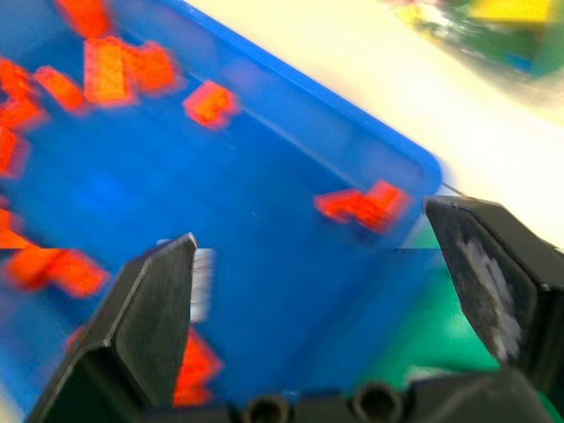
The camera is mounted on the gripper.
Query: Checking: how far is point 274,329 from my camera right now? Round it. Answer in a sentence.
Result: Relative to the camera, point 274,329 sits at a depth of 0.22 m.
Query: Guess how far point 61,92 is from the lens. Round it. Tell me briefly.
Result: Point 61,92 lies at roughly 0.27 m from the camera.
Query: what is distance of point 143,62 to the camera
Round it. Answer in a sentence.
Result: The distance from the camera to point 143,62 comes out to 0.29 m.
Query: Find the depth of point 314,264. Round it. Tell me briefly.
Result: From the lens, point 314,264 is about 0.24 m away.
Query: Checking: how far is point 140,327 from my camera right now? Round it. Answer in a sentence.
Result: From where the picture was taken, point 140,327 is about 0.07 m away.
